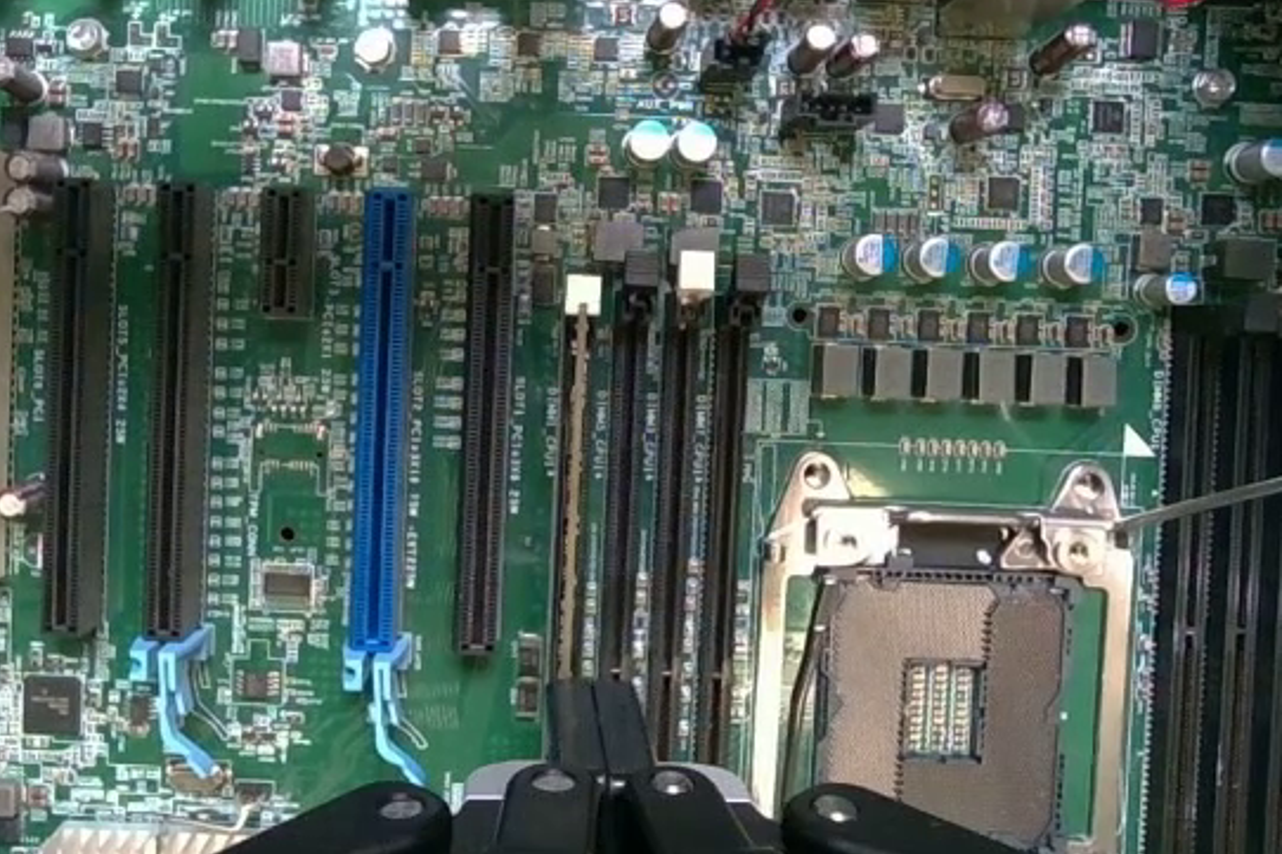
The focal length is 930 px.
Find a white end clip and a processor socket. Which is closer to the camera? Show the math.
White end clip: pixel (583, 292), depth ≈ 17.0 cm
Processor socket: pixel (947, 677), depth ≈ 19.1 cm
Depths: 17.0 < 19.1
Answer: white end clip
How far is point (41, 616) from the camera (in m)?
0.192
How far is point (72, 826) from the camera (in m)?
0.190
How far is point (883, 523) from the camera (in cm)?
18.8
